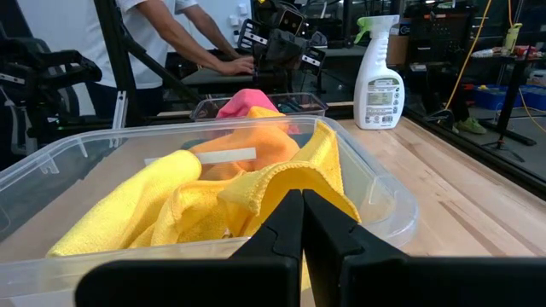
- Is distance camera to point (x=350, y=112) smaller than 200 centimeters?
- yes
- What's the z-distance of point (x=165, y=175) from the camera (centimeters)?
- roughly 22 centimeters
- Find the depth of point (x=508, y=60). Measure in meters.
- roughly 2.32 meters
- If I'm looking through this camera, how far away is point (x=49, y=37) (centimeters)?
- roughly 249 centimeters
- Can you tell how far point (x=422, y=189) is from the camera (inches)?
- roughly 17 inches
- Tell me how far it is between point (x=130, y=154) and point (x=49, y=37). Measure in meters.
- roughly 3.12 meters
